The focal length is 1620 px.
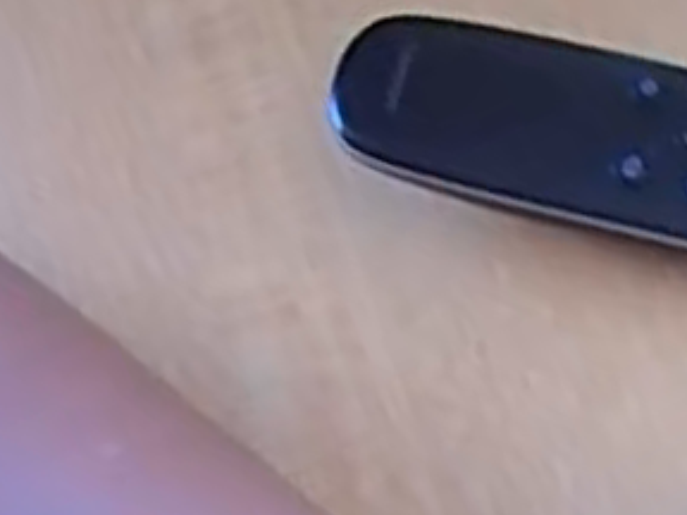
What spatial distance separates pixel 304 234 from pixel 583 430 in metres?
0.07

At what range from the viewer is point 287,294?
323 mm

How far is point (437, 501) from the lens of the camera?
0.29m

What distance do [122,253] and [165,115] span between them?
0.03 meters

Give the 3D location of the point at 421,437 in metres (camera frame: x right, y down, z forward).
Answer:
(0.014, 0.033, 0.301)

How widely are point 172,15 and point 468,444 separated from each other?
0.12 m

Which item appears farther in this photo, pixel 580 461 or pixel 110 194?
pixel 110 194

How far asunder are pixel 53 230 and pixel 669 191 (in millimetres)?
124

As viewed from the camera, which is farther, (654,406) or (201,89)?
(201,89)

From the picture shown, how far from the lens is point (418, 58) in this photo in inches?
12.59

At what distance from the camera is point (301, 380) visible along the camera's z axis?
312mm

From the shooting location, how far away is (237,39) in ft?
1.17

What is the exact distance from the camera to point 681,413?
0.30 meters

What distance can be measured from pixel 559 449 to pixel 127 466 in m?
0.09

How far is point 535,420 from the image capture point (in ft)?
0.99

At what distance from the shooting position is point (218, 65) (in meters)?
0.35

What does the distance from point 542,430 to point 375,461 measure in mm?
31

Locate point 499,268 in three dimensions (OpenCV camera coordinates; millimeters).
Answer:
(31, 2, 320)

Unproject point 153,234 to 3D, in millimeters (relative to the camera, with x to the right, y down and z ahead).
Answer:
(-37, -4, 333)

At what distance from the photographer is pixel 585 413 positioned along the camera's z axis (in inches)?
11.83
